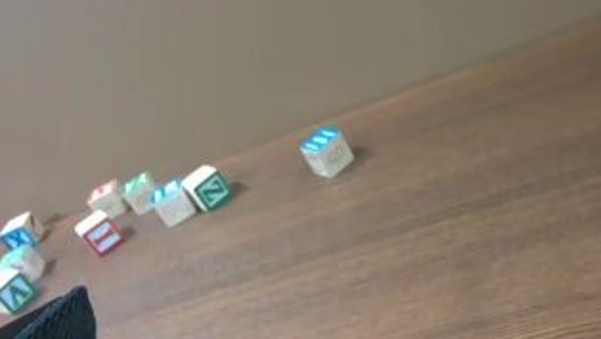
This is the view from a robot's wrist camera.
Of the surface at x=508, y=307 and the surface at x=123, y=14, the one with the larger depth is the surface at x=123, y=14.
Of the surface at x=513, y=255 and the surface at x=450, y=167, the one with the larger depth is the surface at x=450, y=167.
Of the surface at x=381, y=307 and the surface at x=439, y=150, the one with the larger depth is the surface at x=439, y=150.
